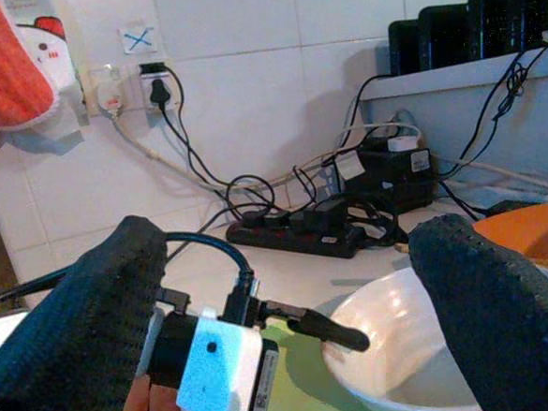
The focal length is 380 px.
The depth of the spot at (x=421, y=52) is 705 mm.
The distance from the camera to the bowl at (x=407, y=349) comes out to 306 mm.
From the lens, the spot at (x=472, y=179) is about 627 mm away.
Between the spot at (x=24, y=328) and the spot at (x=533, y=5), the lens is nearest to the spot at (x=24, y=328).
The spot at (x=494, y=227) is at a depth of 428 mm.
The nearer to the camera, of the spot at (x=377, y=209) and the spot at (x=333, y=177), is the spot at (x=377, y=209).
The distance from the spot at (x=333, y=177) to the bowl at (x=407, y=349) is 567 mm.
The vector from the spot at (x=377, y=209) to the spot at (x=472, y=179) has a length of 163 mm.
